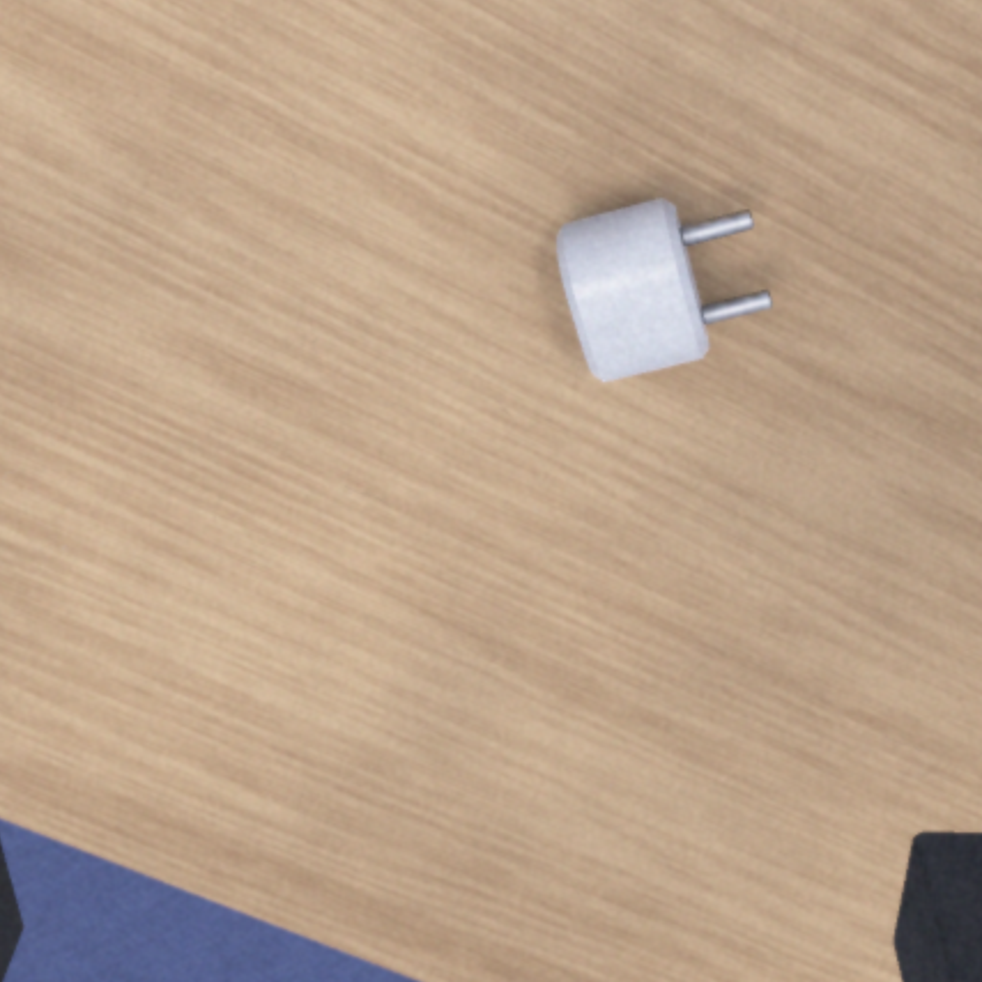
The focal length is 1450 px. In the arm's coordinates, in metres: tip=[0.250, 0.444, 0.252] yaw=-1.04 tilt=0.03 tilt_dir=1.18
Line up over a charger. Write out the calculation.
Charger: at (645, 286)
Spot straight below the gripper: (526, 186)
Gap right in the picture ≈ 0.026 m
Gap up in the picture ≈ -0.012 m
Picture right, in the arm's axes = (cos(yaw), sin(yaw)) = (cos(-1.04), sin(-1.04)) = (0.506, -0.862)
Picture up, in the arm's axes = (-sin(yaw), cos(yaw)) = (0.862, 0.506)
Move = gap right × picture right + gap up × picture up = 0.026 × (0.506, -0.862) + (-0.012) × (0.862, 0.506) = (0.003, -0.028) m
New position = tip + move = (0.250, 0.444) + (0.003, -0.028) = (0.253, 0.416) m
Distance to move = √(0.003² + (-0.028)²) = 0.028 m
Lined up already (within 0.02 m)? 0.028 ≥ 0.02, so no
